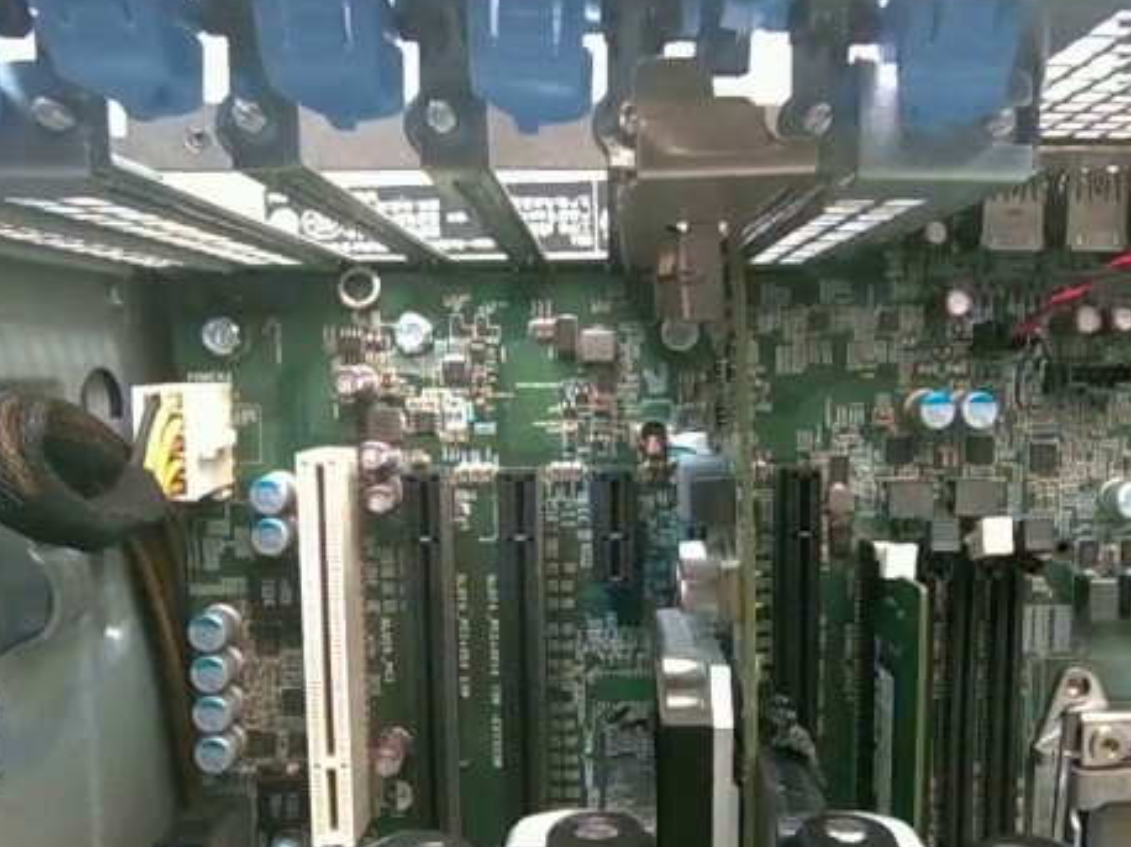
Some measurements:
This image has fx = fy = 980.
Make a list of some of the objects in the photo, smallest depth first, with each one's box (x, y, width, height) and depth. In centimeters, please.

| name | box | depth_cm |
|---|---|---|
| blue silver capacitor | [249, 469, 47, 47] | 20.9 |
| blue silver capacitor | [249, 516, 45, 42] | 20.9 |
| black PCIe slot | [590, 469, 52, 119] | 20.9 |
| blue silver capacitor | [188, 603, 56, 49] | 21.0 |
| blue silver capacitor | [195, 726, 49, 49] | 21.1 |
| blue silver capacitor | [193, 684, 51, 49] | 21.1 |
| blue silver capacitor | [958, 390, 42, 42] | 21.1 |
| blue silver capacitor | [904, 390, 54, 42] | 21.2 |
| black PCIe slot | [773, 467, 49, 261] | 21.3 |
| black PCIe slot | [405, 472, 57, 360] | 21.4 |
| black PCIe slot | [496, 472, 52, 348] | 21.9 |

